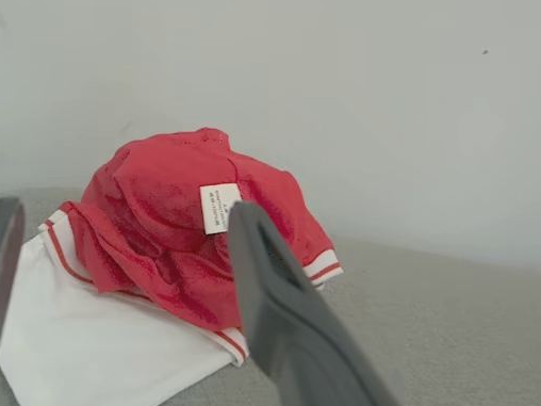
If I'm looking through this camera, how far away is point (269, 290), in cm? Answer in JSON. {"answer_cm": 8.6}
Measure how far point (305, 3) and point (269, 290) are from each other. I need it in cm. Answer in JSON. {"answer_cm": 49.9}
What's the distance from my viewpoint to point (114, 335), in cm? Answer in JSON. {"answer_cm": 27.9}
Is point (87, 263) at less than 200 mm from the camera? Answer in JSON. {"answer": false}
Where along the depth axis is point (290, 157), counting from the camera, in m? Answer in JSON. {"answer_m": 0.639}
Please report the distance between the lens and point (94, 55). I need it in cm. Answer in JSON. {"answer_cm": 48.0}
